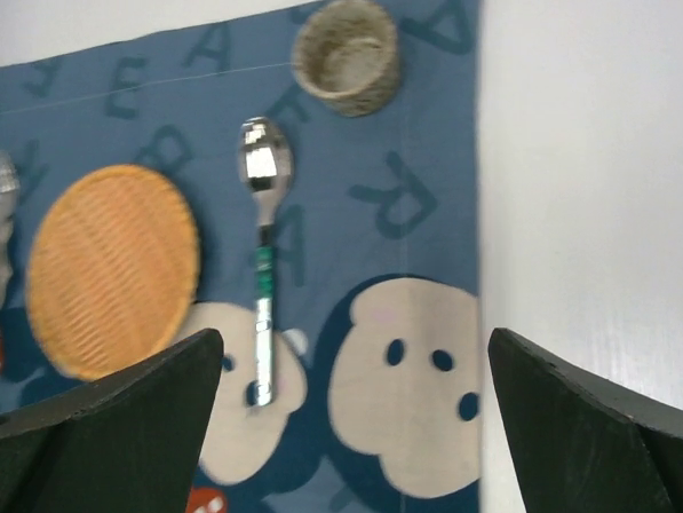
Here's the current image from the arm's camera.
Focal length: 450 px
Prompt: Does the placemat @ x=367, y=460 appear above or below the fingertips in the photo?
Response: below

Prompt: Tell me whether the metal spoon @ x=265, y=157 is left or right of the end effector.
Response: left

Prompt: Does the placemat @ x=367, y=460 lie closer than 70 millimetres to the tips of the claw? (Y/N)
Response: N

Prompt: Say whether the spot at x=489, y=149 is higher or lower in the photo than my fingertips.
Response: higher

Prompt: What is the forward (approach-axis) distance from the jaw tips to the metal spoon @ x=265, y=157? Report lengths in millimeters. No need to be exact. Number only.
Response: 201

